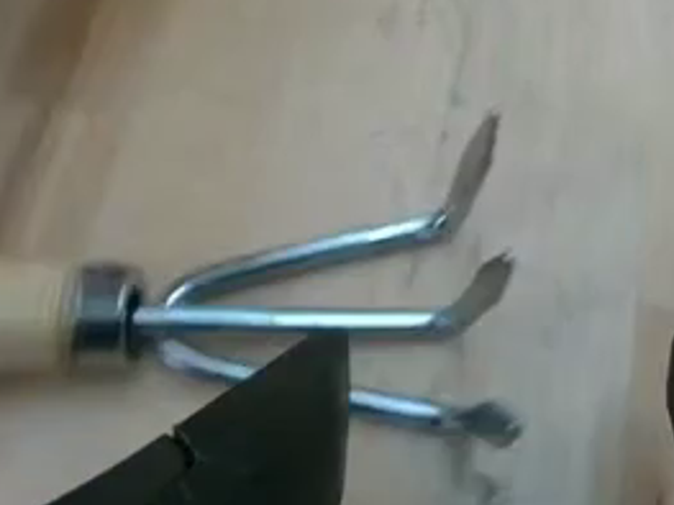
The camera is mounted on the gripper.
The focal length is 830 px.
Prompt: depth of the spot at <401, 173>
(in cm) A rough figure will do.
Response: 14cm

Prompt: Work out which of the spot at <375, 32> and the fork seen at <124, 303> is closer to the camera.
Response: The fork seen at <124, 303>

Prompt: Can you tell how far the spot at <142, 190> is from the camera? (in cm) A rough figure will do.
Response: 14cm

Prompt: Is distance camera to the spot at <352, 383> smaller than 17cm? True or false?
Response: True

Prompt: Q: distance between the spot at <375, 32> and the spot at <326, 411>? (in cm) A rough figure will do.
Response: 8cm

Prompt: Depth of the spot at <542, 149> from the viewer? (in cm) A rough figure will do.
Response: 14cm

Prompt: Who's closer to the camera, the spot at <326, 411> or the spot at <354, 49>?
Response: The spot at <326, 411>

